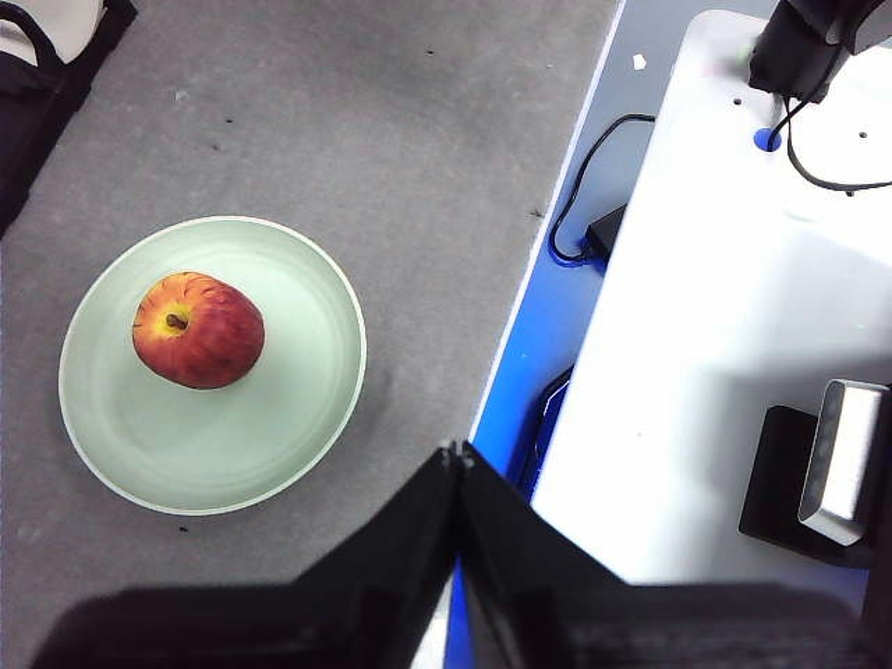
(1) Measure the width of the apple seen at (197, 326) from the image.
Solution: About 7.8 cm.
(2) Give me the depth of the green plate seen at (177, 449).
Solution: 41.9 cm, roughly.
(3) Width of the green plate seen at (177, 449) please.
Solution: 19.9 cm, roughly.
